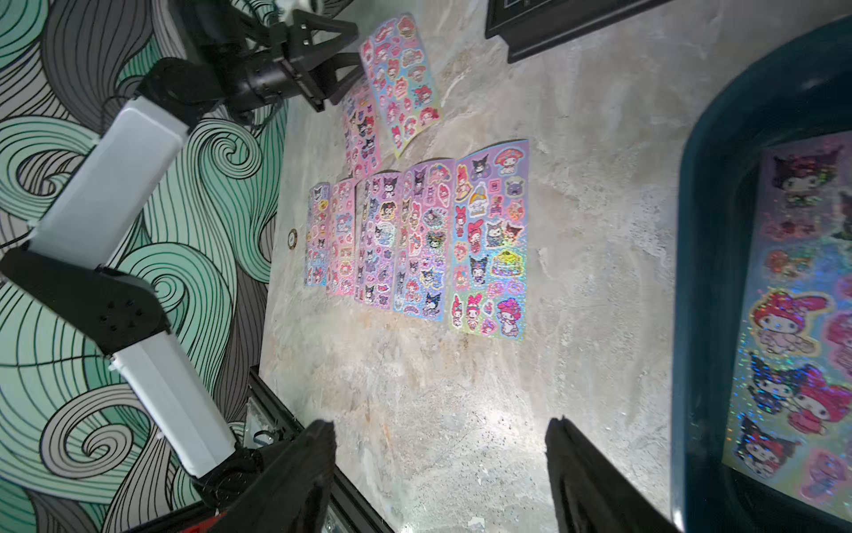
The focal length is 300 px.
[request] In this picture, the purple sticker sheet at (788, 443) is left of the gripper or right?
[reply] Right.
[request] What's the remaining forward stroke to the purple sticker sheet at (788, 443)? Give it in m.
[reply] 0.036 m.
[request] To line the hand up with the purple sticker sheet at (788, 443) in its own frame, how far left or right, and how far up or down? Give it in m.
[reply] Right 0.178 m and down 0.055 m.
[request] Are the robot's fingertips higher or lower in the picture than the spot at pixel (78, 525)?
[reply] Higher.
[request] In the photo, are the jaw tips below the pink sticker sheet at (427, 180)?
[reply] Yes.
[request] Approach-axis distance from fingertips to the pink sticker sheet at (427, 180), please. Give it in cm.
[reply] 27.8 cm.
